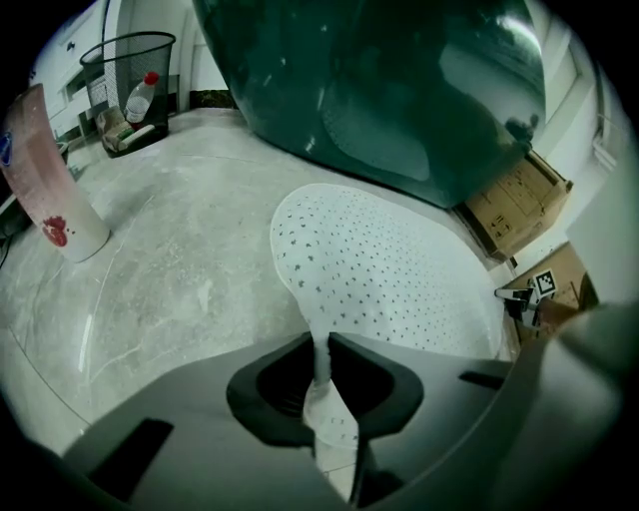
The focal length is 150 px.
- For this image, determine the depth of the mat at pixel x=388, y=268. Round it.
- I'd estimate 7 inches.
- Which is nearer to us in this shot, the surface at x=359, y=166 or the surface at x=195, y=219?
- The closer one is the surface at x=195, y=219.
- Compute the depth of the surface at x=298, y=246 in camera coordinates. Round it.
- It's 6 inches away.
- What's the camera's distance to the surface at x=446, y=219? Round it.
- Somewhere near 18 inches.
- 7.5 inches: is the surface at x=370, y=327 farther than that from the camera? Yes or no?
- No
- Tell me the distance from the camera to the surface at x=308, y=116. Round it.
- Depth: 8 inches.
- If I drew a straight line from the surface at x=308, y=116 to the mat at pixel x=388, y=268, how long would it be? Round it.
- The distance is about 11 inches.
